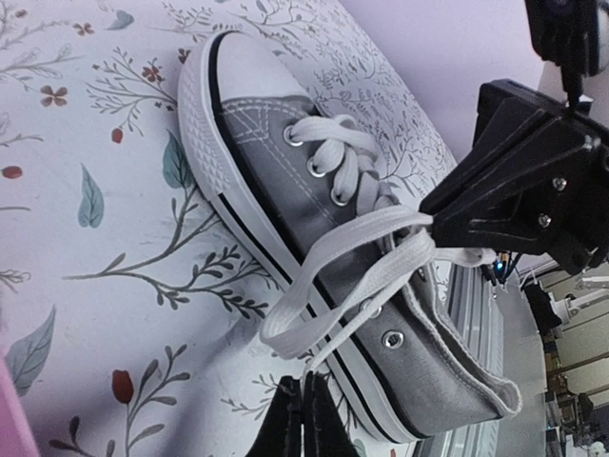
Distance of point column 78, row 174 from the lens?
103 millimeters
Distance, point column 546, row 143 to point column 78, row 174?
185 millimeters
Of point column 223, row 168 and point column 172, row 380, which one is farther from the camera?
Point column 223, row 168
